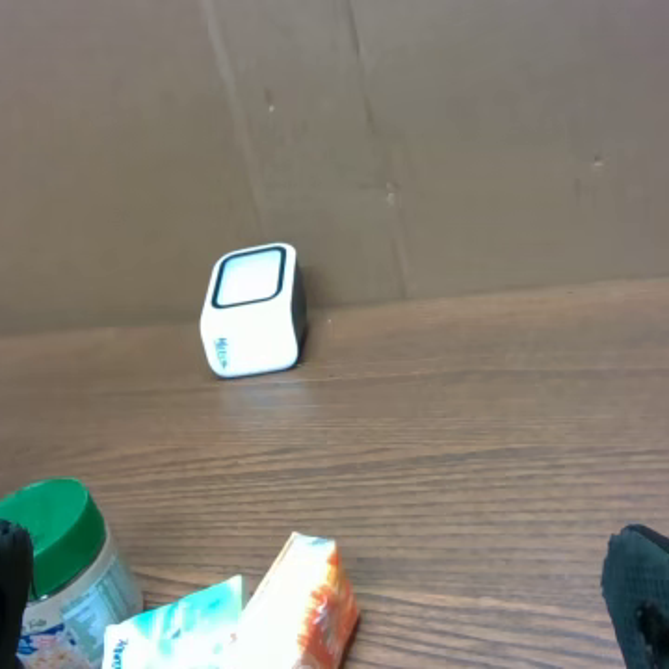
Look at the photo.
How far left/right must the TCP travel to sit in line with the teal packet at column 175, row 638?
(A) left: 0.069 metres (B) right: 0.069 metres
A
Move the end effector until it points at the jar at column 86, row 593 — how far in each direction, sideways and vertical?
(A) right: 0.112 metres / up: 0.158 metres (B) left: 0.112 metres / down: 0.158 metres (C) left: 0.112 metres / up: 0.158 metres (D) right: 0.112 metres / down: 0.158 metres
B
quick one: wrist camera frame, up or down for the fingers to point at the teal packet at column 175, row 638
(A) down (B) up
A
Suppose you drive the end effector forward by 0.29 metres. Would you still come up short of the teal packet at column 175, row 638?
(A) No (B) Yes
A
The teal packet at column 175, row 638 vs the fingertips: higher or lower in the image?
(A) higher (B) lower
B
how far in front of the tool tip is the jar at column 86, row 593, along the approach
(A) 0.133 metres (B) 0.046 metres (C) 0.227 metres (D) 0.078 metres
A
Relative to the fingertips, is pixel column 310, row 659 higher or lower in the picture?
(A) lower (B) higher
A
